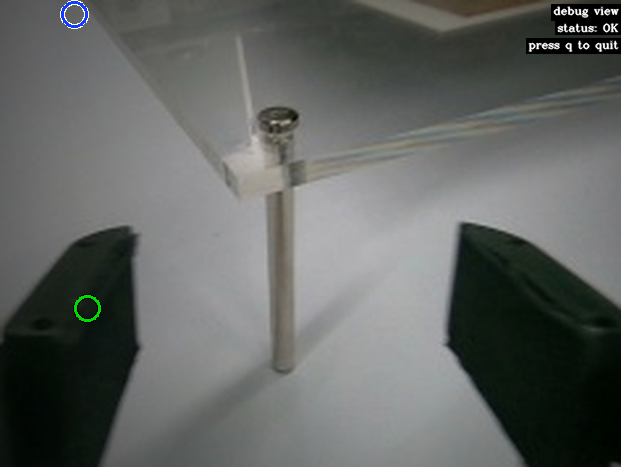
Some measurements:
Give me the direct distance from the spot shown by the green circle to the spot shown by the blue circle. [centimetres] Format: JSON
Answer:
{"value_cm": 23.2}
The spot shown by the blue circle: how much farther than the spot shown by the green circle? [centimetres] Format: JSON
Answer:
{"value_cm": 18.5}
